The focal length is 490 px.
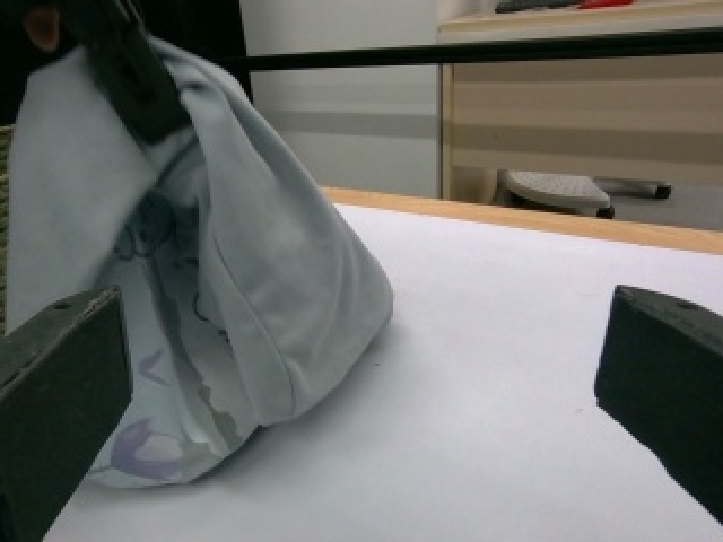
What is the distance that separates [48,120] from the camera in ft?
0.622

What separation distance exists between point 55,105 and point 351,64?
1202mm

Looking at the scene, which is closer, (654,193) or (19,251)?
(19,251)

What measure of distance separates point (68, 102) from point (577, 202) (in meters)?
1.848

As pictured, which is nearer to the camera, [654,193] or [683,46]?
[683,46]

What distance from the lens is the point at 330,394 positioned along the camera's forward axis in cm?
29.0

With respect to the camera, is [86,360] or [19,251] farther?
[19,251]

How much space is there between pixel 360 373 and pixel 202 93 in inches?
7.34

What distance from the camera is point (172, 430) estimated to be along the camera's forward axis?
0.228m

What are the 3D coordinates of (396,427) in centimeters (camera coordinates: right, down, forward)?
(1.8, 8.4, 26.5)

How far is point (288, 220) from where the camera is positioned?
0.738 feet

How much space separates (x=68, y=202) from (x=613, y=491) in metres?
0.265

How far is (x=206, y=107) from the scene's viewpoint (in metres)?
0.193

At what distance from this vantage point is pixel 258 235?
8.20 inches

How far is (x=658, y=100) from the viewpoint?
1.287 m

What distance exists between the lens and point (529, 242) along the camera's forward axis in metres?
0.447

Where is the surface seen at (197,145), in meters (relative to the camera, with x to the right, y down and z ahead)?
(-0.069, -0.053, 0.200)

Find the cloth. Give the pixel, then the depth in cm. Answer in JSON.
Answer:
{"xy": [227, 258], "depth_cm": 20.6}
